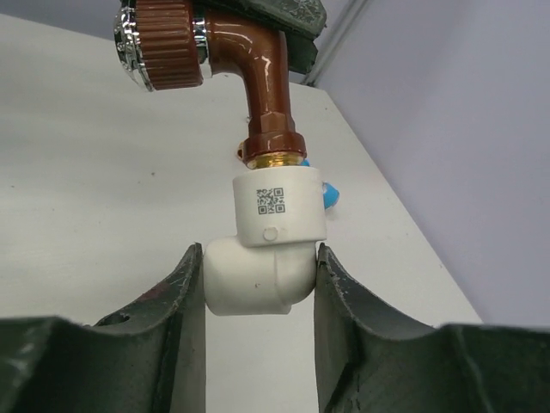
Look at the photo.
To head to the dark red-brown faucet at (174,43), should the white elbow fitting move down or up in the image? Up
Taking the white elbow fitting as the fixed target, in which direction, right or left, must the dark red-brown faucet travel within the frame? Right
